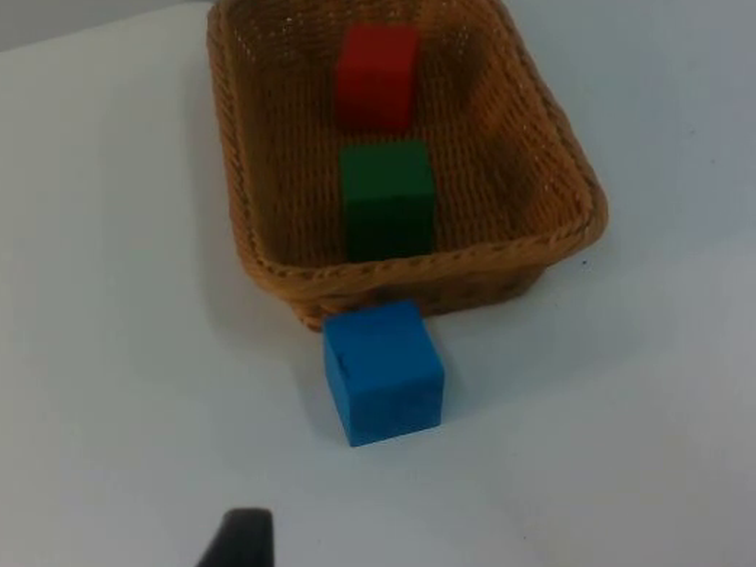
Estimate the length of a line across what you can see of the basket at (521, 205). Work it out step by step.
Real size ≈ 19.8 cm
Opposite edges: (225, 166), (566, 119)
Apparent size = sqrt((566 - 225)^2 + (166 - 119)^2) = 344 px
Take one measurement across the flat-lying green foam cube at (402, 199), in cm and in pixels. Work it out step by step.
Real size ≈ 4.9 cm
Opposite edges: (344, 204), (434, 197)
Apparent size = sqrt((434 - 344)^2 + (204 - 197)^2) = 90 px
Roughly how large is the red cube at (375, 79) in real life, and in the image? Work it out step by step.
Real size ≈ 6.7 cm
Opposite edges: (374, 129), (378, 24)
Apparent size = sqrt((378 - 374)^2 + (129 - 24)^2) = 105 px
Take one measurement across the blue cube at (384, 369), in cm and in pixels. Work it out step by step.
Real size ≈ 6.6 cm
Opposite edges: (369, 309), (401, 434)
Apparent size = sqrt((401 - 369)^2 + (434 - 309)^2) = 129 px
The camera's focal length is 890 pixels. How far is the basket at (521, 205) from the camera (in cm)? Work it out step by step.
Depth = focal length * real size / apparent size = 890 * 19.8 / 344 = 51.2 cm
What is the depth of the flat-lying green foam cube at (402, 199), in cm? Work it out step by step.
Depth = focal length * real size / apparent size = 890 * 4.9 / 90 = 48.5 cm
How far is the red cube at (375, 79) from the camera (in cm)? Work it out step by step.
Depth = focal length * real size / apparent size = 890 * 6.7 / 105 = 56.8 cm
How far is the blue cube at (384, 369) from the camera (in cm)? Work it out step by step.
Depth = focal length * real size / apparent size = 890 * 6.6 / 129 = 45.5 cm
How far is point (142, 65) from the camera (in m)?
0.687
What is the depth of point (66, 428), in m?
0.477
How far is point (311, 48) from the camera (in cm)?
64.9
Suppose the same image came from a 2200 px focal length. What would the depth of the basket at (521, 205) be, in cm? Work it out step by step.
Depth = focal length * real size / apparent size = 2200 * 19.8 / 344 = 126.6 cm
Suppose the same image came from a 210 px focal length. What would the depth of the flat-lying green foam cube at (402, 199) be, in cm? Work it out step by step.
Depth = focal length * real size / apparent size = 210 * 4.9 / 90 = 11.4 cm
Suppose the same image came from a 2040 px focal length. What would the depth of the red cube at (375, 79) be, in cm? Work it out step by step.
Depth = focal length * real size / apparent size = 2040 * 6.7 / 105 = 130.2 cm
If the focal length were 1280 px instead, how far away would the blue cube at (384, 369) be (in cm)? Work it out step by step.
Depth = focal length * real size / apparent size = 1280 * 6.6 / 129 = 65.5 cm
